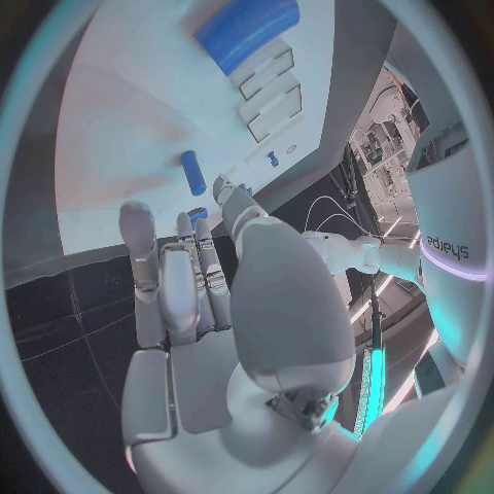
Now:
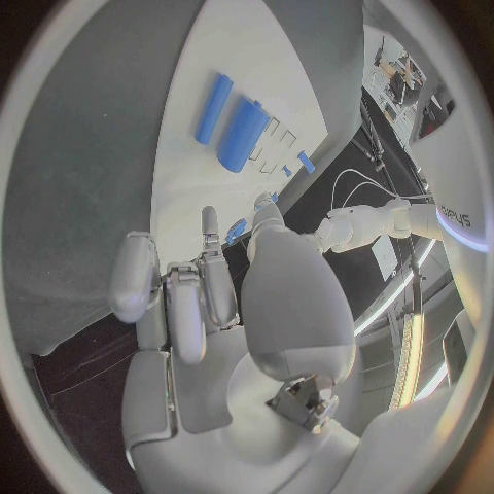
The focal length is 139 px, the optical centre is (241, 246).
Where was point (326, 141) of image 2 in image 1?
[313, 158]
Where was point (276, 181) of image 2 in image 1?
[255, 173]
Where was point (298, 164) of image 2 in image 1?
[285, 162]
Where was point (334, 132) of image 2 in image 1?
[323, 150]
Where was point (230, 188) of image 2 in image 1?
[200, 140]
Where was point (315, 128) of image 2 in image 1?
[314, 127]
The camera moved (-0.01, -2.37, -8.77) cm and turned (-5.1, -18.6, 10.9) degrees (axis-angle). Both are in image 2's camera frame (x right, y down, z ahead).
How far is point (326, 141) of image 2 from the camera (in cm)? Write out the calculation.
Same point in image 1: (313, 158)
Lens distortion: too large to triangulate
Depth by eye ≈ 32.7 cm
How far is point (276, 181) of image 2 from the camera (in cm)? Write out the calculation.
Same point in image 1: (255, 173)
Lens distortion: too large to triangulate
Depth by eye ≈ 32.2 cm
